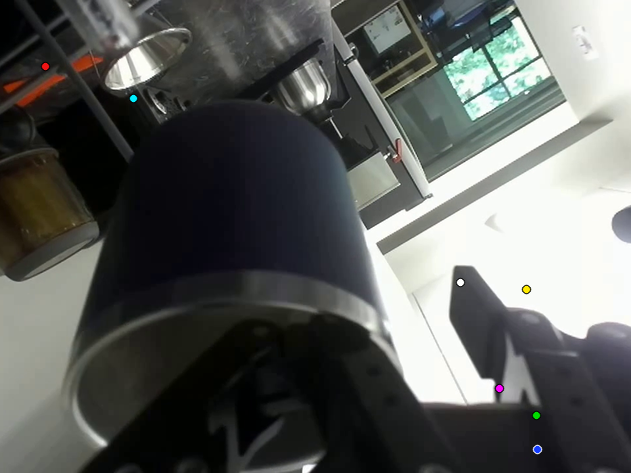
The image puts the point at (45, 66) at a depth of 23.2 centimetres.
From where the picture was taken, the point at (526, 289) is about 351.7 centimetres away.
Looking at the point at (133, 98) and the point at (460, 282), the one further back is the point at (133, 98).
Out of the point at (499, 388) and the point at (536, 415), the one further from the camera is the point at (499, 388).
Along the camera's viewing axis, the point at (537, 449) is 8.5 centimetres out.
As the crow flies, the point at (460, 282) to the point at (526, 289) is 369.0 centimetres.
